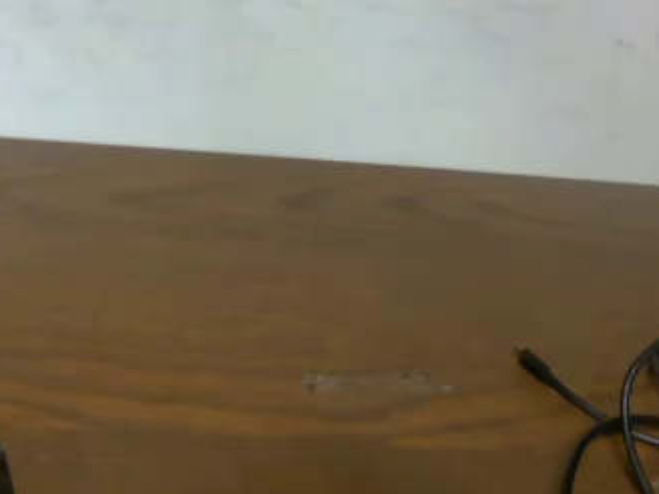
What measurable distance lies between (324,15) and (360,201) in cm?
16.2

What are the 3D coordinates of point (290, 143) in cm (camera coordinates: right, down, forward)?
(-3.6, -9.6, 61.2)

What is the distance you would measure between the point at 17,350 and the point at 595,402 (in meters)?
0.32

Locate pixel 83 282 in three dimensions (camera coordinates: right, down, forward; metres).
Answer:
(-0.157, 0.023, 0.416)

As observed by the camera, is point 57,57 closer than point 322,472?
No

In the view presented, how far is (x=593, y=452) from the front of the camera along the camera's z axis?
0.33m

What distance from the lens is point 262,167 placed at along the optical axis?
0.59 meters

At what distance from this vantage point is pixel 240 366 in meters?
0.36

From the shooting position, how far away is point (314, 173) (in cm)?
59.4

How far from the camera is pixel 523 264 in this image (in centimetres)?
48.7

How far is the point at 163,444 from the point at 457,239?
287 millimetres

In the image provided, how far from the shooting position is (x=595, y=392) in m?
0.37

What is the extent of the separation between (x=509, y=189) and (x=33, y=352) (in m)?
0.43

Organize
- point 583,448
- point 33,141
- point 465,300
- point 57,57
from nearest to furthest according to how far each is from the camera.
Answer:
point 583,448, point 465,300, point 57,57, point 33,141

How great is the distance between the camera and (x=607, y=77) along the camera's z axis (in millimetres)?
595

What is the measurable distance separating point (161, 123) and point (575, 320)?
15.42 inches

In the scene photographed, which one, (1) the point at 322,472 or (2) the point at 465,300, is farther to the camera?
(2) the point at 465,300

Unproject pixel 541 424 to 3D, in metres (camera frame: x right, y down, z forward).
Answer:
(0.112, 0.094, 0.343)

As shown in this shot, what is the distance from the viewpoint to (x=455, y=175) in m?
0.62

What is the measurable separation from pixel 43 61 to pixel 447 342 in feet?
1.39

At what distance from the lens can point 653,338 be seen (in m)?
0.42

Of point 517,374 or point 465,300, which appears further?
point 465,300

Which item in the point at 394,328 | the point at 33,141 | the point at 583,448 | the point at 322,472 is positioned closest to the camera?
the point at 322,472
